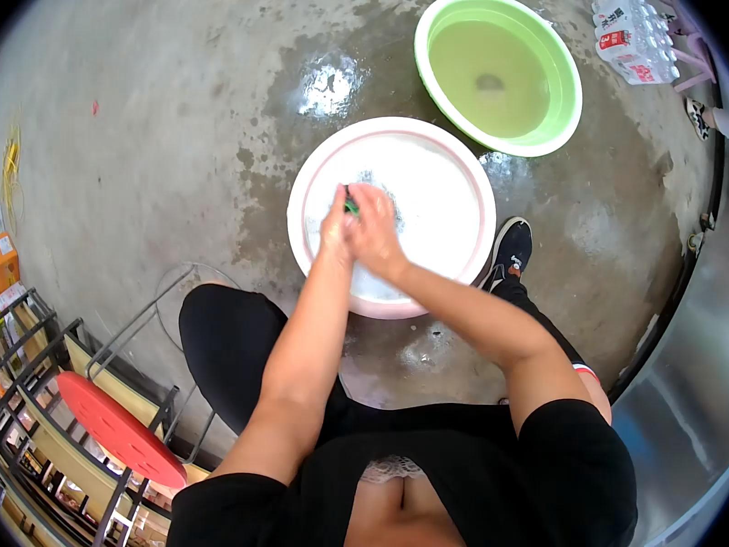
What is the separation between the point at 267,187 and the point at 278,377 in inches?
15.81

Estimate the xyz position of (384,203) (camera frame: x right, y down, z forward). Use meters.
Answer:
(0.029, -0.102, 0.396)

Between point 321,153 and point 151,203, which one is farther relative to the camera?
point 151,203

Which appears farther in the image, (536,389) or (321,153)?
(321,153)

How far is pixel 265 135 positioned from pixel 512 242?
1.880 feet

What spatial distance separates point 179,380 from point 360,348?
691 mm

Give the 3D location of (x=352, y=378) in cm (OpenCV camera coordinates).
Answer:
(-3.4, 29.3, 74.8)

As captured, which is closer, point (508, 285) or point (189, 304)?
point (189, 304)

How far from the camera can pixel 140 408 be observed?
26.10 inches

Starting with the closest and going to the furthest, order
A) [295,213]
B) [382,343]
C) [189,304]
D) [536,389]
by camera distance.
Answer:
1. [536,389]
2. [189,304]
3. [295,213]
4. [382,343]

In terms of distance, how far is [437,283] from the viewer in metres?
0.361

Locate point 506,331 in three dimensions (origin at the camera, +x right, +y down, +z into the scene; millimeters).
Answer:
(174, 69, 305)

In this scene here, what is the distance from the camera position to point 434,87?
1.211 feet

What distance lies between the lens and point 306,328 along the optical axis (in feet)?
1.159

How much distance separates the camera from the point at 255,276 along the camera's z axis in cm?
63.6

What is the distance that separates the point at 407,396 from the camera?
0.808 m

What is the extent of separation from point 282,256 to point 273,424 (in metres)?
0.414

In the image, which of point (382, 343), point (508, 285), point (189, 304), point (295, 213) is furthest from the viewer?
point (382, 343)

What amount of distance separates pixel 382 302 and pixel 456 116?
0.350m

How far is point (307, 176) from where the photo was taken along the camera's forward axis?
1.382 feet

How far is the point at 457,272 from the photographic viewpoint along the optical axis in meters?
0.491

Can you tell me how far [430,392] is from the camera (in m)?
0.802

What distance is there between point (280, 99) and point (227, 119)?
12.5 cm
